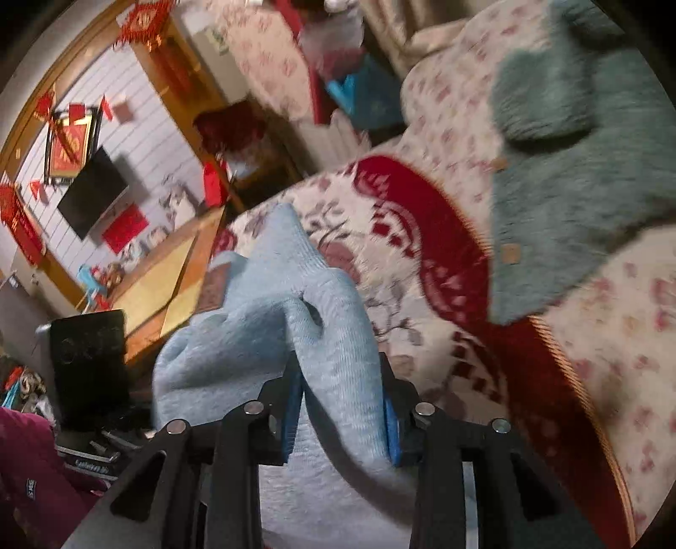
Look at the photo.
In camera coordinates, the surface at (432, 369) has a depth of 32cm.
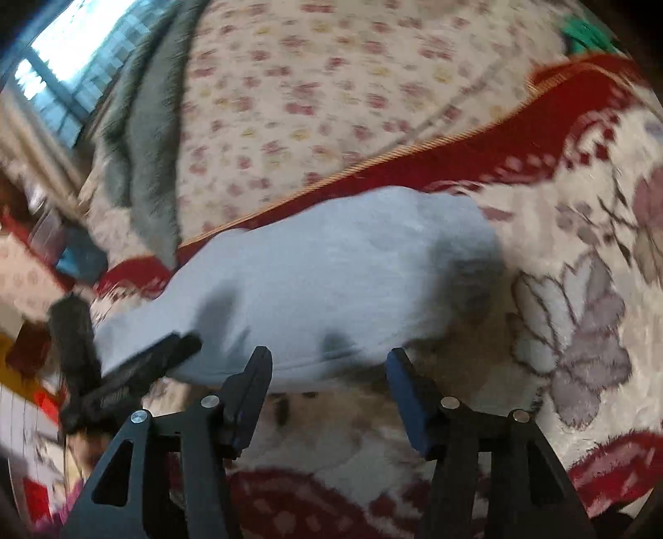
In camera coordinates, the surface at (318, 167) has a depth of 39cm.
